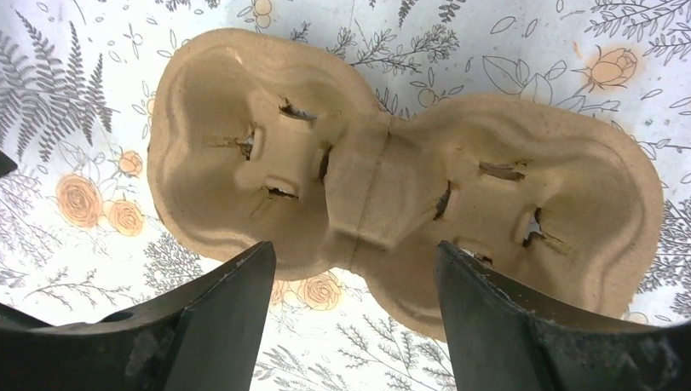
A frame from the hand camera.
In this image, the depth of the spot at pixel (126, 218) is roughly 261 mm.
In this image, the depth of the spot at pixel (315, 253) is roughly 170 mm.
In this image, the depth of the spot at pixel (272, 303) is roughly 245 mm.
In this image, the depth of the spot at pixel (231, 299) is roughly 96 mm.
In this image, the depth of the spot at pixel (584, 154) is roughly 133 mm.
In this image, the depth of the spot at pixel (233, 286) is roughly 99 mm.
